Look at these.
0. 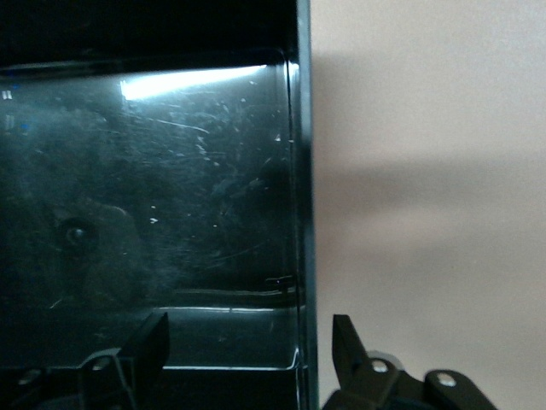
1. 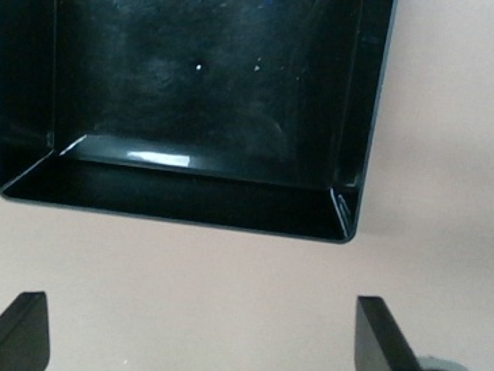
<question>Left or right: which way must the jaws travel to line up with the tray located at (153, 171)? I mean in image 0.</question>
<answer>Left.</answer>
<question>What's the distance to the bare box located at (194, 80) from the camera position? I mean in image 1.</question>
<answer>20.8 inches.</answer>
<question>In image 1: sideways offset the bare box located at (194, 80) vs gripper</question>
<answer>1.3 inches left.</answer>
